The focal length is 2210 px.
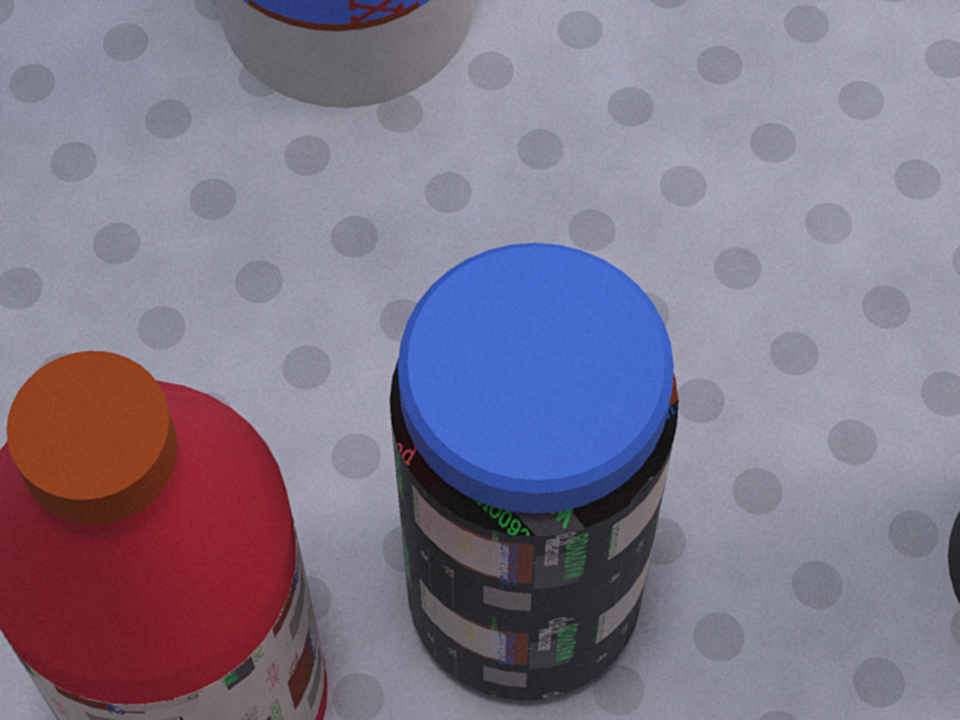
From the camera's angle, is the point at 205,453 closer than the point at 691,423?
Yes

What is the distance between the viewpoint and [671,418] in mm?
461

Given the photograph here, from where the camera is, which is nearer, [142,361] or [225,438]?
[225,438]

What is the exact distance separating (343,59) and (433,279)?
0.218ft

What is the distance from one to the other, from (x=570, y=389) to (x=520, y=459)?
0.060 feet

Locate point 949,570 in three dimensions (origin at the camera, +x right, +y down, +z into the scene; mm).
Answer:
(123, 55, 580)

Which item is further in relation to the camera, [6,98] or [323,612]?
[6,98]

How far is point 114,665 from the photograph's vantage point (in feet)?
1.445

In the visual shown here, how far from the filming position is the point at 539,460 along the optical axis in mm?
437

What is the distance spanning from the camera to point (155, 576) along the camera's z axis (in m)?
0.430

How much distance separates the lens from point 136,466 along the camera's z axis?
40.5 cm

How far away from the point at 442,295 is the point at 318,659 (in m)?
0.124

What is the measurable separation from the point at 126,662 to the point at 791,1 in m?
0.318

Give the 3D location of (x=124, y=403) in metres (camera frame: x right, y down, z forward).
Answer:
(-0.066, 0.008, 0.410)

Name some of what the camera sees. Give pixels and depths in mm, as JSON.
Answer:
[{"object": "jar", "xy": [531, 465], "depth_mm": 437}]

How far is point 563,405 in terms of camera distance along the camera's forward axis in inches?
17.41

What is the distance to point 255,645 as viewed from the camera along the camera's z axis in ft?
1.514

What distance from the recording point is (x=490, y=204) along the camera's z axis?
62.7 cm
